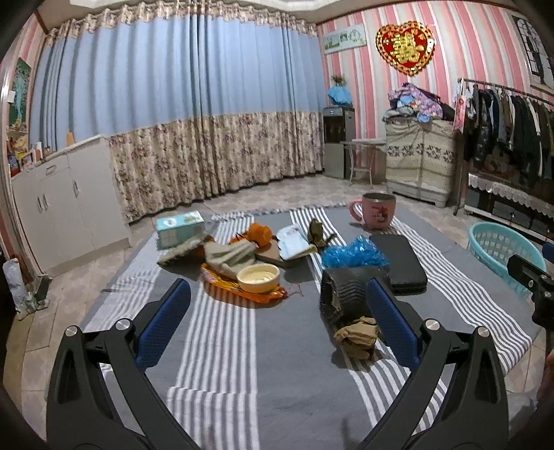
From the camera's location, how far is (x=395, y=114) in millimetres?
1773

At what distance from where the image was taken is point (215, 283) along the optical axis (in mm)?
290

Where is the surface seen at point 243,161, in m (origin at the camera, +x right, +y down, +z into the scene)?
(-0.413, -0.715, 2.528)

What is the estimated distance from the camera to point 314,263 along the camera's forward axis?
0.35m

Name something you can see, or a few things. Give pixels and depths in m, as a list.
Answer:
- striped counter (242, 345): 0.208 m
- black ridged roll (349, 290): 0.202 m
- crumpled tan wrapper (357, 338): 0.167 m

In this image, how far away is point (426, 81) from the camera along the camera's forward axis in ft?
5.34

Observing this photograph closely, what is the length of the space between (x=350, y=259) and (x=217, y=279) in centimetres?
19.8

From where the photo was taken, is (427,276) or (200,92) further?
(200,92)

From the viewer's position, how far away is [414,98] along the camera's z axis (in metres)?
1.58

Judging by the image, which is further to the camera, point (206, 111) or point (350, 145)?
point (350, 145)

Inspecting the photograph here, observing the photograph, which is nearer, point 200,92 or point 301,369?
point 301,369

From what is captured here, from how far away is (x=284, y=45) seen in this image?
2.23 m

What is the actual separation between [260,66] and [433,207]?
2586 millimetres

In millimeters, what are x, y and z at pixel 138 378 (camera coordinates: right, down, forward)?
(-40, 46, 39)

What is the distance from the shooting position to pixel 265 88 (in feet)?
7.70

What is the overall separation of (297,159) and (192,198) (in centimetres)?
152.6

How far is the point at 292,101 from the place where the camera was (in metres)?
2.60

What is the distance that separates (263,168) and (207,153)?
78.5 centimetres
